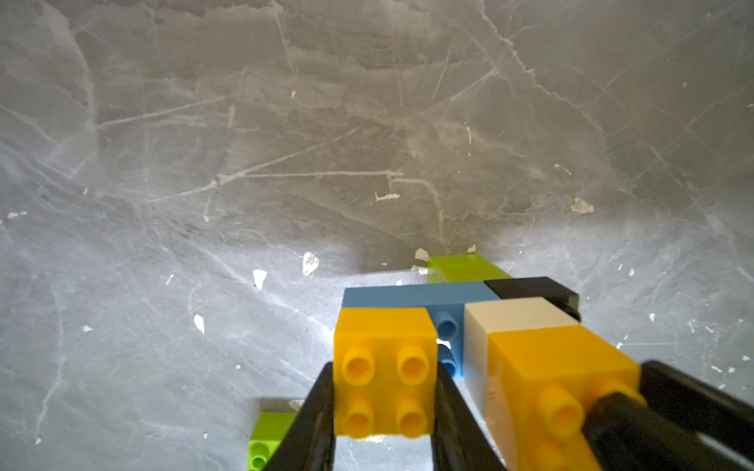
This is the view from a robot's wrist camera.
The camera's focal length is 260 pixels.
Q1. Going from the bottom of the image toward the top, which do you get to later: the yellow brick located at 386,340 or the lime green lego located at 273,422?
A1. the yellow brick

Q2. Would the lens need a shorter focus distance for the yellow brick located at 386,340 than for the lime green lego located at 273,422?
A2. yes

